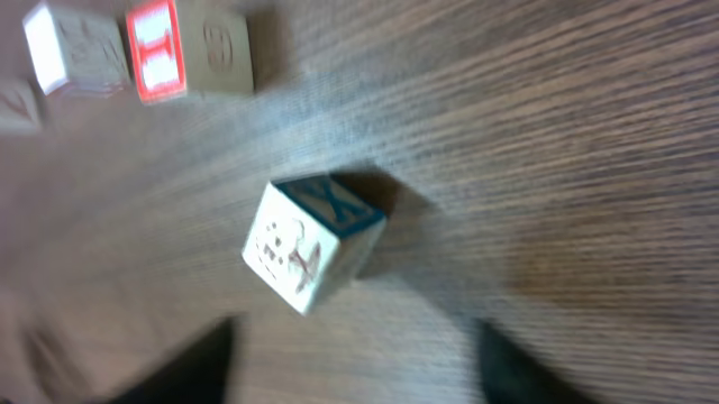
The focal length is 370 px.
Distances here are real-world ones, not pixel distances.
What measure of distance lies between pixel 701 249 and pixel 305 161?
0.115m

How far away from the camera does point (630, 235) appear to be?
0.088m

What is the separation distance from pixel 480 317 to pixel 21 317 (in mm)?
453

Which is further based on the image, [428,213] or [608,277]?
[428,213]

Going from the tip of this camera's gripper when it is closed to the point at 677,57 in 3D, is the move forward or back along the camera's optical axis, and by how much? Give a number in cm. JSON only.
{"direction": "back", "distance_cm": 1.7}

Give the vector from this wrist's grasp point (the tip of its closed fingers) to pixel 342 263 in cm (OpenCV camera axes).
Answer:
(-0.4, -1.6, 1.4)

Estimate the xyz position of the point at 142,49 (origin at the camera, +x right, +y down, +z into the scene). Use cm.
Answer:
(-7.5, -5.3, 12.6)

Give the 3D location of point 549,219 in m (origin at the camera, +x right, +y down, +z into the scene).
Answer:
(0.052, 0.005, 0.097)

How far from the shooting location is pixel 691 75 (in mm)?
77

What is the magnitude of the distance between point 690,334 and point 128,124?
9.48 inches

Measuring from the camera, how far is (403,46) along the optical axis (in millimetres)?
109

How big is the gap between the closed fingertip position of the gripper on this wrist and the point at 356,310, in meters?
0.042

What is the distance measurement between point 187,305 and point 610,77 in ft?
0.681

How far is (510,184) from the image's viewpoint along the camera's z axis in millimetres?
100

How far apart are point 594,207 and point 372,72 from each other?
2.90 inches

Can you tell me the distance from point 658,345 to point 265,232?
10.8 cm

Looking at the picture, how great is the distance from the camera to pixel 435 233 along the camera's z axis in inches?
4.51

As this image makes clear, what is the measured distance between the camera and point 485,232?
106 mm

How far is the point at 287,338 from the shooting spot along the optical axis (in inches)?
6.29

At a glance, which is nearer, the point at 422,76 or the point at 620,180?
the point at 620,180

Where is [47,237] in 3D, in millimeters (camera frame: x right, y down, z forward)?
(-246, 29, 287)

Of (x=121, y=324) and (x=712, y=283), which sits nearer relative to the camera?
(x=712, y=283)

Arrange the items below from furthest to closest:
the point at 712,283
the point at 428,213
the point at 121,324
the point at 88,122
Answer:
1. the point at 121,324
2. the point at 88,122
3. the point at 428,213
4. the point at 712,283

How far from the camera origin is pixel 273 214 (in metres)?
0.108

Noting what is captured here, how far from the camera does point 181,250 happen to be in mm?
190

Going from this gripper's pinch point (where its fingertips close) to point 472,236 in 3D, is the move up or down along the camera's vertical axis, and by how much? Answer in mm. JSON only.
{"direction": "up", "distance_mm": 24}

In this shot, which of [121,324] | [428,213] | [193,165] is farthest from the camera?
[121,324]
